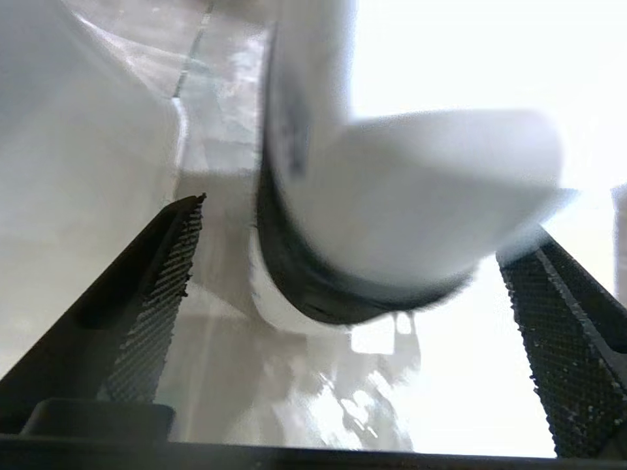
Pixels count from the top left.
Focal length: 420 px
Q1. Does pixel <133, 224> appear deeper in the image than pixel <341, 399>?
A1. Yes

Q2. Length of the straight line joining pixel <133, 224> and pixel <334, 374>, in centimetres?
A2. roughly 17 centimeters

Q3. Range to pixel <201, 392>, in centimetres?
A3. The depth is 24 centimeters.

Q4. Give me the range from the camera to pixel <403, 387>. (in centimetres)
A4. It's roughly 25 centimeters from the lens.

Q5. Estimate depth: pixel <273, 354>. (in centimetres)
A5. 25 centimeters from the camera.

